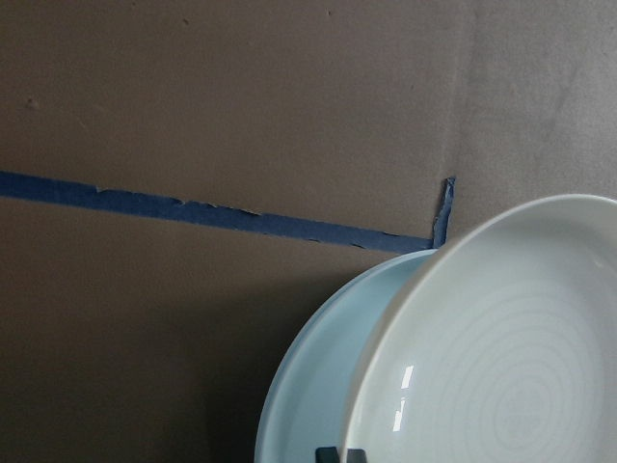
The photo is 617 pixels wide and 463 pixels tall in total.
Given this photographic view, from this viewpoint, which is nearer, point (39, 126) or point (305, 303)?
point (39, 126)

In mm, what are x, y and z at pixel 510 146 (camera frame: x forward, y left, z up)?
(260, -116, 54)

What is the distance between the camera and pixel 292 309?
217mm

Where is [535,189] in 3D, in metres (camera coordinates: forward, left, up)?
(0.267, -0.134, 0.030)

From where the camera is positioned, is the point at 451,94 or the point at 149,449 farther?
the point at 451,94

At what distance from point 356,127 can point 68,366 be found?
168 millimetres

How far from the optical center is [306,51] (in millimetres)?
216

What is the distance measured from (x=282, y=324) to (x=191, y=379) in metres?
0.048

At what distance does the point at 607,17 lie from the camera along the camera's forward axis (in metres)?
0.284

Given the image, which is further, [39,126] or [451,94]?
[451,94]

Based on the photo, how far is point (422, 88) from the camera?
238 mm

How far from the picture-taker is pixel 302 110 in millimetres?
217

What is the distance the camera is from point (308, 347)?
20.7 centimetres

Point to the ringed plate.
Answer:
(510, 367)

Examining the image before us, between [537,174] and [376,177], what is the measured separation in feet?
0.353

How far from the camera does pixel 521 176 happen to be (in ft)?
0.865

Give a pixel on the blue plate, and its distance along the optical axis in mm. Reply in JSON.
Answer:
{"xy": [328, 386], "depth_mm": 212}

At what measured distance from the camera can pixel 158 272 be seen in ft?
0.645

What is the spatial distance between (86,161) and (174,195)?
3.7cm
